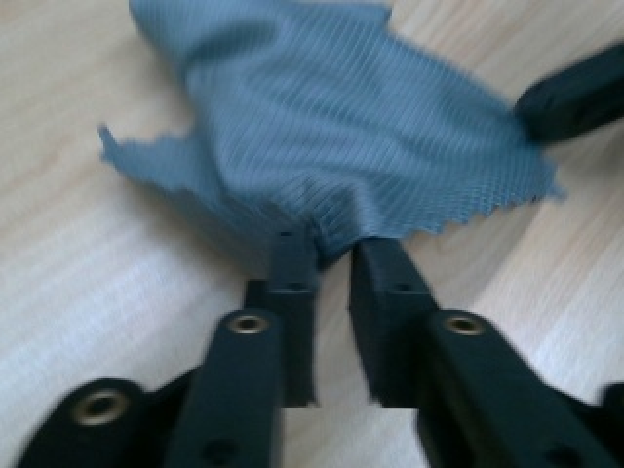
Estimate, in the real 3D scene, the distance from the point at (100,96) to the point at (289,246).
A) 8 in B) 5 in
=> B
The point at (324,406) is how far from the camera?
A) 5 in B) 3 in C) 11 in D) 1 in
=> A
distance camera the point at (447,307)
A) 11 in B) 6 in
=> B
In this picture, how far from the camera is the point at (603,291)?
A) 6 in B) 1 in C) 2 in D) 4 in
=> A
